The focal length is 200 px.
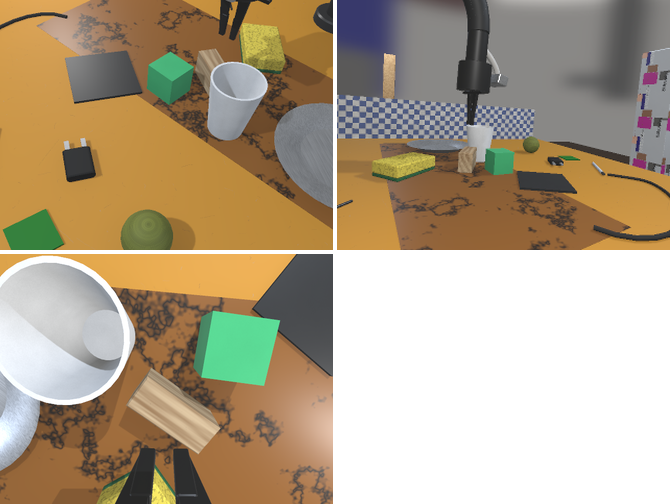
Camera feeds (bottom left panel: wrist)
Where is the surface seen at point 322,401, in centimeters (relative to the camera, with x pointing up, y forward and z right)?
(-2.3, 20.8, 16.2)

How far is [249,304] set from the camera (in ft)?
0.618

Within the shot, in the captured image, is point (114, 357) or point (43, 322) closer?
point (43, 322)

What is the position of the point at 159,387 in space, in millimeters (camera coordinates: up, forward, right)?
(-6, 160, -5)

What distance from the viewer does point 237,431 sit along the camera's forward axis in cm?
21.6

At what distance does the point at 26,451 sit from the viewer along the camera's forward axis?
0.222 metres

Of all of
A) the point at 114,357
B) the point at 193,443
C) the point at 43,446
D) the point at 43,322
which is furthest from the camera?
the point at 43,446

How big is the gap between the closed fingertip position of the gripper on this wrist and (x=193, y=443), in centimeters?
6.8

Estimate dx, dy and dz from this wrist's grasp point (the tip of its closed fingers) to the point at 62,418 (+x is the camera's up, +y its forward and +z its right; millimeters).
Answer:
(-1, 105, -109)

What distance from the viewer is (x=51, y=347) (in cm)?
14.8

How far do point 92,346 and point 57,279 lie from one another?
8.2 centimetres

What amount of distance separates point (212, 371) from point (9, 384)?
0.640 ft

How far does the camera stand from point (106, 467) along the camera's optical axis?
22.5cm

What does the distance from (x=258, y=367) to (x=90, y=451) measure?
0.621ft

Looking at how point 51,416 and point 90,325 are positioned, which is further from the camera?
point 51,416

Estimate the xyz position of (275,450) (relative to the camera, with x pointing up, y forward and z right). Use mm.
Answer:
(-78, 220, 119)

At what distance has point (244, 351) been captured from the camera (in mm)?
149

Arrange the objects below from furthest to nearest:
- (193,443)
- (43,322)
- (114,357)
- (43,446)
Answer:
(43,446) → (114,357) → (193,443) → (43,322)

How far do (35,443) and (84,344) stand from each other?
0.125 meters

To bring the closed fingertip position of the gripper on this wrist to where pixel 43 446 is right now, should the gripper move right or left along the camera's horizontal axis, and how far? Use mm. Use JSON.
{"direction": "left", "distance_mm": 133}

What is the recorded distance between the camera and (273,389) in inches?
8.11

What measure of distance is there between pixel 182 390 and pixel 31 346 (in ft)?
0.431

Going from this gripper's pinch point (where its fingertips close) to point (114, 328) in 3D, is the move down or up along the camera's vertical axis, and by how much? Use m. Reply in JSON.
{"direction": "up", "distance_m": 0.088}

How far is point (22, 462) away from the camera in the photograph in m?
0.224

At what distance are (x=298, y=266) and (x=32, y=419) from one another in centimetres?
28.3

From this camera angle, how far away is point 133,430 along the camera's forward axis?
8.50 inches
